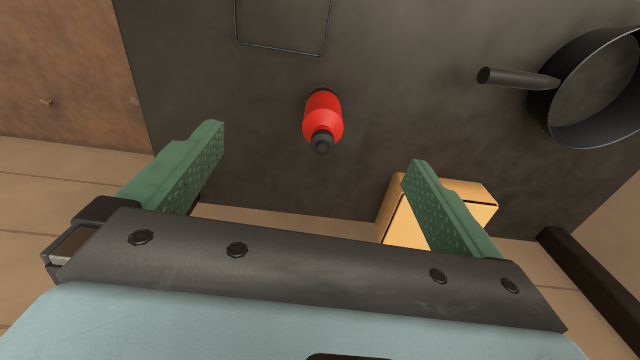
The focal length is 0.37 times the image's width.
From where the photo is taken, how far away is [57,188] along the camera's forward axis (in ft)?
3.811

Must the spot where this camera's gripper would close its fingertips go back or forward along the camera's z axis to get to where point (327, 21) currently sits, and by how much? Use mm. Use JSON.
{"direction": "forward", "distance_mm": 221}

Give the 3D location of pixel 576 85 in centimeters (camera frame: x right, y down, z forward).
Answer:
(43.1, -15.9, 42.5)

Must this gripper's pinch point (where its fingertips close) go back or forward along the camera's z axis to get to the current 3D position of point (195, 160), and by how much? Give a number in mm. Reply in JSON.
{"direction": "back", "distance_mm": 46}

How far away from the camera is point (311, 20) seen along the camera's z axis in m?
0.376

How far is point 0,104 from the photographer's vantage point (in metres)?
1.314

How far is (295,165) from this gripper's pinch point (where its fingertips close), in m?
0.379

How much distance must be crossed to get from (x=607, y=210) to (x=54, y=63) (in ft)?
8.386

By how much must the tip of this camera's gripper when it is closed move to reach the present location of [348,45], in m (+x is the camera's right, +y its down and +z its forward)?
(0.045, -0.195, 0.243)

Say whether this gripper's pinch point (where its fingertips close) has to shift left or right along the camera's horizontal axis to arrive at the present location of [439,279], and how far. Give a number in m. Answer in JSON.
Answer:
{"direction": "right", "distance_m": 0.030}

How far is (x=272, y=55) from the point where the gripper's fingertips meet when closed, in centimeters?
32.2

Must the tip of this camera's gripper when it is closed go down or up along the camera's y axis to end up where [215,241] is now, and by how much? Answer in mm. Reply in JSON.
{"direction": "down", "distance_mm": 29}

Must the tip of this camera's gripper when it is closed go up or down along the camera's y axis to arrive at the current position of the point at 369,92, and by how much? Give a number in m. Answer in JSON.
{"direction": "up", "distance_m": 0.136}

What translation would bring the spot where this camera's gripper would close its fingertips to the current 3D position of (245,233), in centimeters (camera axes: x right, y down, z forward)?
(-1.8, 2.8, -8.9)

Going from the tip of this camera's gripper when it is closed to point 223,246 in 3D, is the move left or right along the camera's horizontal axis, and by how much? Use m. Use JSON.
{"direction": "left", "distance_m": 0.022}

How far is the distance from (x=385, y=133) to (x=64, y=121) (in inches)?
69.18

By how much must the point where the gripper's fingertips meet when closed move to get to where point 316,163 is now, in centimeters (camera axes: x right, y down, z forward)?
(-0.7, -1.9, 37.1)

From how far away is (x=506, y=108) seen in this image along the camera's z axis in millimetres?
450

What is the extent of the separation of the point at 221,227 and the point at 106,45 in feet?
5.126

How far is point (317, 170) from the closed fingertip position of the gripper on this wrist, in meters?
0.382
